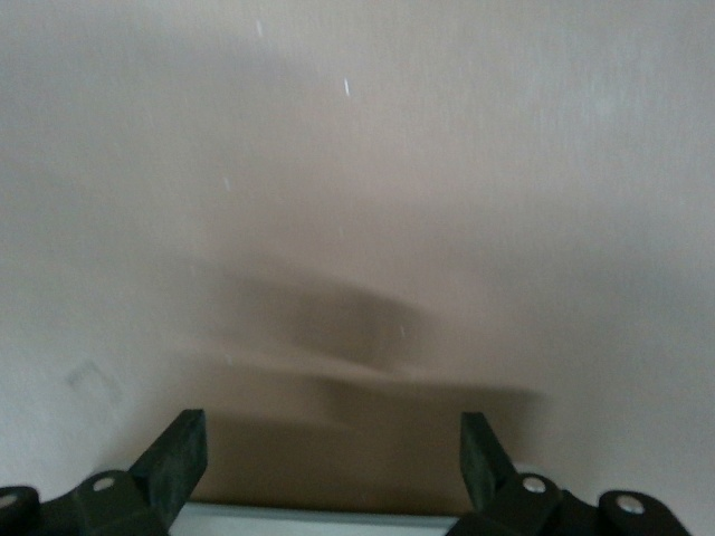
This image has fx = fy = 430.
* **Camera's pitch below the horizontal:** 67 deg
